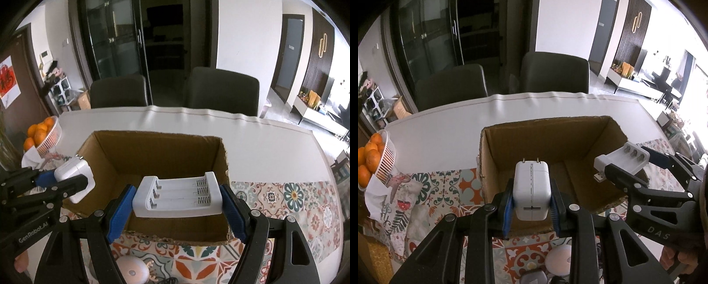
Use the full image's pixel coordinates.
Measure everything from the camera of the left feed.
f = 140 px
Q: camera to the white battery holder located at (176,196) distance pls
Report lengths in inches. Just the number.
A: 4.7
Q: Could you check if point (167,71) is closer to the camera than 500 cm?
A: Yes.
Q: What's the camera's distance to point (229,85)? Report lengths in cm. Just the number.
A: 57.8
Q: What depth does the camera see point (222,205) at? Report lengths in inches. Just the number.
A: 3.9
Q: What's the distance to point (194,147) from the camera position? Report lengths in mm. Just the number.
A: 215
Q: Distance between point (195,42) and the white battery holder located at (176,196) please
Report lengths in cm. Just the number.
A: 148.5
